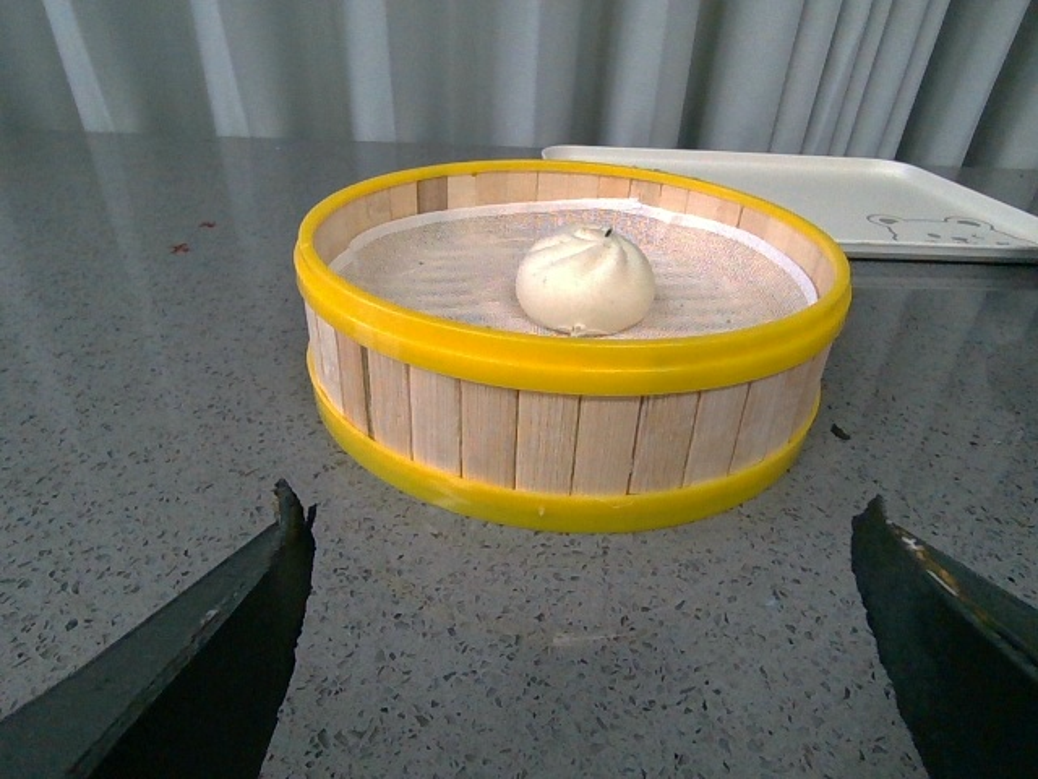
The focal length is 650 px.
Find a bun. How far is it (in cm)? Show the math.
Position in the image: (586, 279)
Edge pixels: (516, 280), (654, 280)
Apparent span = 654 - 516 = 138 px
Physical span ≈ 5.8 cm
Depth = focal length · physical span / apparent span = 650 · 5.8 / 138 = 27.3 cm
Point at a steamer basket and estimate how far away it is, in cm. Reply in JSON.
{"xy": [568, 438], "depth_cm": 18.9}
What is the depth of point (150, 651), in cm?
6.8
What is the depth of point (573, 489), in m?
0.20
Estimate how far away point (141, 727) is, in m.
0.06
